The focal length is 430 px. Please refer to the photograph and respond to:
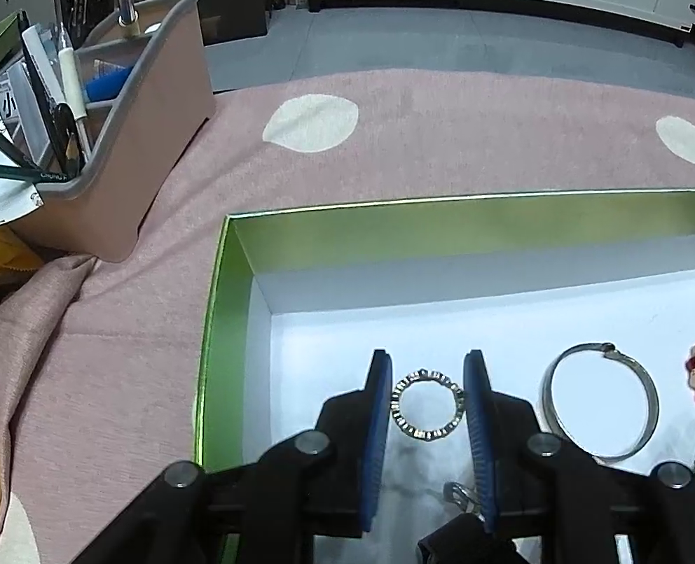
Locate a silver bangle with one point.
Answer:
[601,404]

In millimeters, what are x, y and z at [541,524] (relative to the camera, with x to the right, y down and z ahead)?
(33, 45, 64)

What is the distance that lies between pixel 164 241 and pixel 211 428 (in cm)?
16.4

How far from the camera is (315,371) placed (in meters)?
0.196

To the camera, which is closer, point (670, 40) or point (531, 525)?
point (531, 525)

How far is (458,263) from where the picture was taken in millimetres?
183

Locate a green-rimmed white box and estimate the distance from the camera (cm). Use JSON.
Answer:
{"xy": [230, 257], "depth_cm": 15.3}

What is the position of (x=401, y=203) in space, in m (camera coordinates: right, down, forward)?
(0.019, -0.028, 0.151)

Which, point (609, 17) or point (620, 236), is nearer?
point (620, 236)

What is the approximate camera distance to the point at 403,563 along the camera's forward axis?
14.6 centimetres

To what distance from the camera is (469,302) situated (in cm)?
20.7

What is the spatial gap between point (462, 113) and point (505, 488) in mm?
285

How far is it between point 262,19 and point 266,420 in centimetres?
152.0

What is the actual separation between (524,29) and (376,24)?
22.24 inches

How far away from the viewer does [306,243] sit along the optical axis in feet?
0.547

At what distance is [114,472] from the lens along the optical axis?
174mm

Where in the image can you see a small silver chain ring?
(427, 406)

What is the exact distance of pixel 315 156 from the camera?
28.0cm

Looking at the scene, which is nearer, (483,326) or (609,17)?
(483,326)

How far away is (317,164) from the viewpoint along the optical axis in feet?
0.903

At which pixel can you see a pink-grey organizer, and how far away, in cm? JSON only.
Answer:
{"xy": [146, 138], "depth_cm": 24.5}
